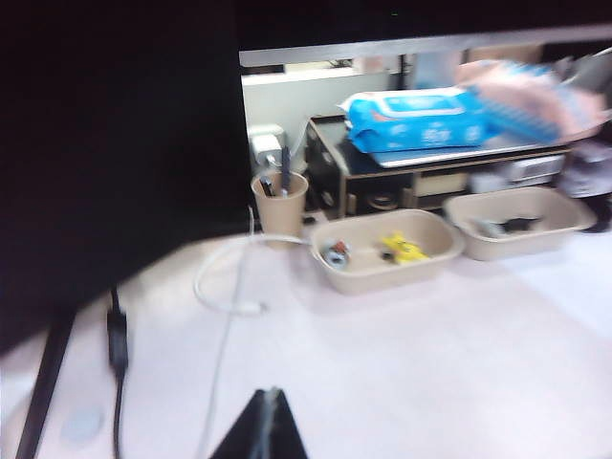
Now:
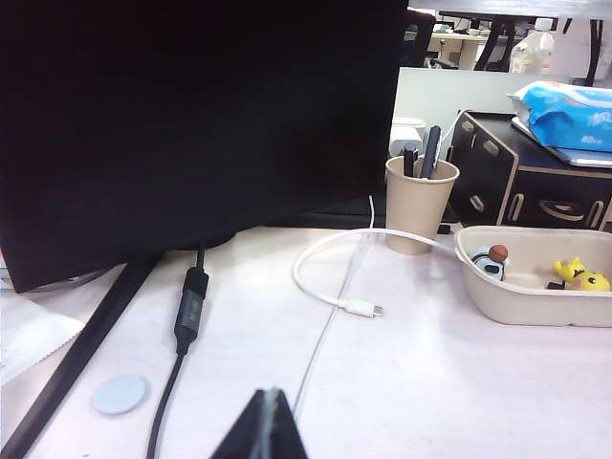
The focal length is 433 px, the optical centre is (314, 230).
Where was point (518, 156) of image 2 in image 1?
[346, 166]
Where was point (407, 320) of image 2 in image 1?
[286, 310]
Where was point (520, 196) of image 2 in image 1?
[353, 196]
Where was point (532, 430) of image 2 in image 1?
[367, 370]
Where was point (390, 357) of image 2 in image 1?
[275, 342]
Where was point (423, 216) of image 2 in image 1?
[287, 222]
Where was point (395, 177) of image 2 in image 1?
[259, 197]
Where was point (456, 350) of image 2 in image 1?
[320, 324]
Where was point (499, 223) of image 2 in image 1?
[343, 216]
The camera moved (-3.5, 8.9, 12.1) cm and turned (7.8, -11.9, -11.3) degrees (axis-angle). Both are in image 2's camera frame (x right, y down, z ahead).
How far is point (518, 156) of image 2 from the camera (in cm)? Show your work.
Same point in image 1: (346, 166)
Lens distortion: small
Corrected for the turn = (346, 166) rotated by (-7.8, 11.9, 11.3) degrees = (445, 241)
Parallax in y = 241 − 156 = 85 px
Pixels from centre = 241 − 230 = 11 px
Depth = (focal length × move down − pixels from centre × move ahead) ÷ parallax = (433 × 8.9 − 11 × 12.1) ÷ 85 = (3853.7 − 133.1) ÷ 85 = 3720.6 ÷ 85 = 43.8 cm
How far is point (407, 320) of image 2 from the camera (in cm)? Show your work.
Same point in image 1: (286, 310)
Lens distortion: small
Corrected for the turn = (286, 310) rotated by (-7.8, 11.9, 11.3) degrees = (355, 375)
Parallax in y = 375 − 320 = 55 px
Pixels from centre = 375 − 230 = 145 px
Depth = (focal length × move down − pixels from centre × move ahead) ÷ parallax = (433 × 8.9 − 145 × 12.1) ÷ 55 = (3853.7 − 1754.5) ÷ 55 = 2099.2 ÷ 55 = 38.2 cm
